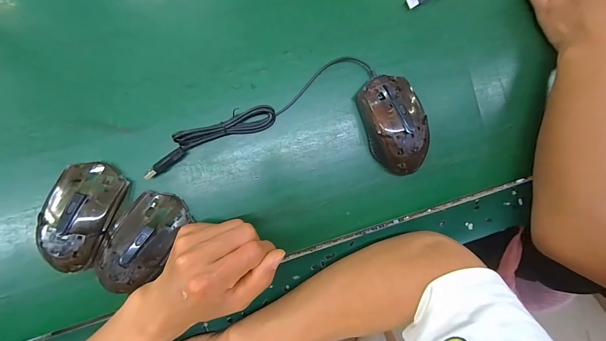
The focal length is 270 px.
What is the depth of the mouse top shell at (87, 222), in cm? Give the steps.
Edge pixels: (104, 162), (52, 267)
Physical size ≈ 11.5 cm
Apparent size = √((104 - 52)² + (267 - 162)²) = 117 px
Depth = focal length · physical size / apparent size = 270 · 11.5 / 117 = 26.5 cm
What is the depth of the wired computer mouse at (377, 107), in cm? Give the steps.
Edge pixels: (172, 133), (429, 130)
Physical size ≈ 27.4 cm
Apparent size = √((429 - 172)² + (133 - 130)²) = 257 px
Depth = focal length · physical size / apparent size = 270 · 27.4 / 257 = 28.8 cm
